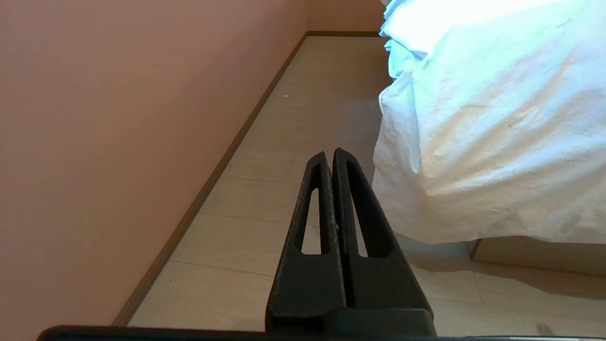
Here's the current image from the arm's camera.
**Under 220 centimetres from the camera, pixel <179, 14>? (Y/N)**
Y.

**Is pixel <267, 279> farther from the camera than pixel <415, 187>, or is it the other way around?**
pixel <267, 279>

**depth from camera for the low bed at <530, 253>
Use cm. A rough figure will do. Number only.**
78

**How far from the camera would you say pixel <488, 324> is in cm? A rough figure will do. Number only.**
72

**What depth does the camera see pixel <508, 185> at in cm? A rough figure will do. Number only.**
51

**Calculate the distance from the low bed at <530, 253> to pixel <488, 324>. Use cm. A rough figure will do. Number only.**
21

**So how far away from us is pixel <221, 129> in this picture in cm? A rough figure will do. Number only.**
122

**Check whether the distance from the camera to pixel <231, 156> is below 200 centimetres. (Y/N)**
Y.

